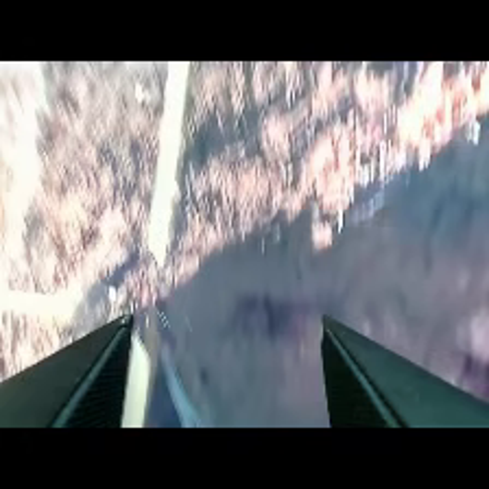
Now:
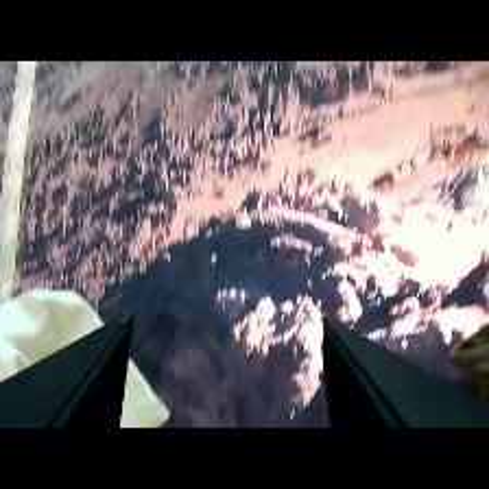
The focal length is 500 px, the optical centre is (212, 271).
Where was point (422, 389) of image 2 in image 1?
on the gripper
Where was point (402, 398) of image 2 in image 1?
on the gripper
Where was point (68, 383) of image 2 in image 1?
on the gripper
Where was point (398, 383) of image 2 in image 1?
on the gripper
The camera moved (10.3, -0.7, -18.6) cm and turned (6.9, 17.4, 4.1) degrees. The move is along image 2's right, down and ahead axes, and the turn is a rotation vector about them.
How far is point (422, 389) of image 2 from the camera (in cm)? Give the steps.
Match in image 1: it moves with the camera, so can't triangulate
Estimated depth ~ 11.2 cm
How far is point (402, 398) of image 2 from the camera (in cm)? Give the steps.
Match in image 1: it moves with the camera, so can't triangulate
Estimated depth ~ 11.0 cm
